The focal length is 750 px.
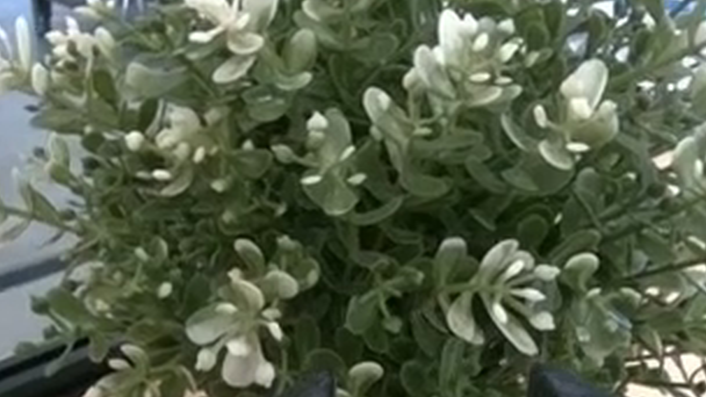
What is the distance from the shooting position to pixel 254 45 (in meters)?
0.122

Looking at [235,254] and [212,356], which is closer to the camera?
[212,356]

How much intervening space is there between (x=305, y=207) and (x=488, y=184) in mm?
41

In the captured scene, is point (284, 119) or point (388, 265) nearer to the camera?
point (388, 265)

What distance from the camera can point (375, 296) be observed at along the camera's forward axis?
0.133 m

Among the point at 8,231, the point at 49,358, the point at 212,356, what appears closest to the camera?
the point at 212,356

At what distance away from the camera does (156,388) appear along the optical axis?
135mm

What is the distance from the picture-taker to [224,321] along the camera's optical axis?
0.128 metres

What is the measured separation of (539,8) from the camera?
5.84 inches

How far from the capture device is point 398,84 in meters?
0.160

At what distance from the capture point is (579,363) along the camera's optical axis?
139 millimetres

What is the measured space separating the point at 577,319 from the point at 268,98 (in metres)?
0.072

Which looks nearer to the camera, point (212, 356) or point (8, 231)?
point (212, 356)

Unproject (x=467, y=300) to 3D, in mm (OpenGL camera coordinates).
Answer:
(19, -17, -125)

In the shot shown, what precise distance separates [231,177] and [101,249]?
0.038 meters

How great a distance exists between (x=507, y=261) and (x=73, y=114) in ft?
0.353

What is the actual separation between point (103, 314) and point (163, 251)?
0.057 ft

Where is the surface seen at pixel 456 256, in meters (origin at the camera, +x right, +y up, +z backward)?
(0.018, -0.011, -0.134)

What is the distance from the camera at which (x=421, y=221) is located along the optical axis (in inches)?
6.07

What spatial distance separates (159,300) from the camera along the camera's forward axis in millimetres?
150

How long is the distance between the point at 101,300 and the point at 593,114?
98 mm

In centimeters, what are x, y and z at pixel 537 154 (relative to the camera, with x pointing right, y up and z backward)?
(3.0, 0.7, -12.3)

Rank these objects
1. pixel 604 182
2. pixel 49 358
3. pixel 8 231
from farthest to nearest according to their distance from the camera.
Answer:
pixel 49 358
pixel 8 231
pixel 604 182
